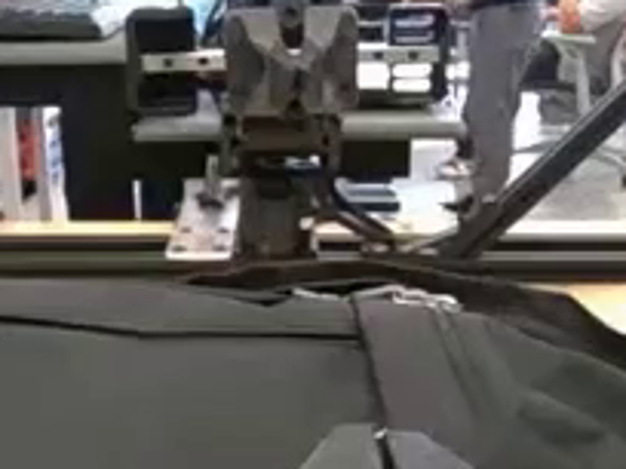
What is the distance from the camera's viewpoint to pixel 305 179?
2.548ft

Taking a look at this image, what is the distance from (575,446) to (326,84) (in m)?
0.359

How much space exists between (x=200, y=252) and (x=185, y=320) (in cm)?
47.5

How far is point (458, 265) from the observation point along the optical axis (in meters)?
0.814

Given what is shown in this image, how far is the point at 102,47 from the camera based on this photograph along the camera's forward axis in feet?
3.635

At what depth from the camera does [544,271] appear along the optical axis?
2.686ft

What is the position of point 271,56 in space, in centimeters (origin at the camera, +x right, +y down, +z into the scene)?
(-2.4, -10.1, 57.6)

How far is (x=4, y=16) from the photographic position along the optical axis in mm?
1148

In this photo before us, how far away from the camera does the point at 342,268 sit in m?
0.769

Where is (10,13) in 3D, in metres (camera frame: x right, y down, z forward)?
(-0.347, -0.251, 1.148)

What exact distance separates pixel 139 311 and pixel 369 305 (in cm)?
7.9

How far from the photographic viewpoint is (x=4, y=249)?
0.838 meters

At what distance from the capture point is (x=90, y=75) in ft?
3.619

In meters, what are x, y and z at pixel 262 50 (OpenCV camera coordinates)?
(-0.029, -0.104, 0.577)

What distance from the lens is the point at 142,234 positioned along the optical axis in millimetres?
908
